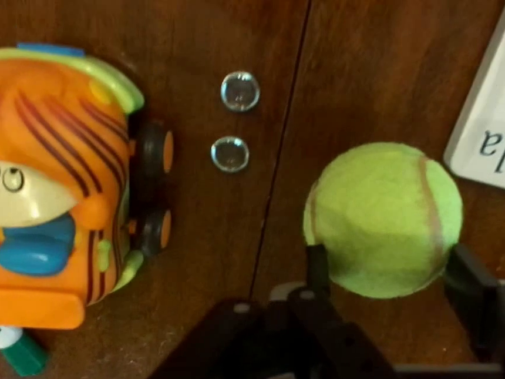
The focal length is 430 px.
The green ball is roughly 5.5 centimeters across.
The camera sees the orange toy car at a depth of 16.4 centimeters.
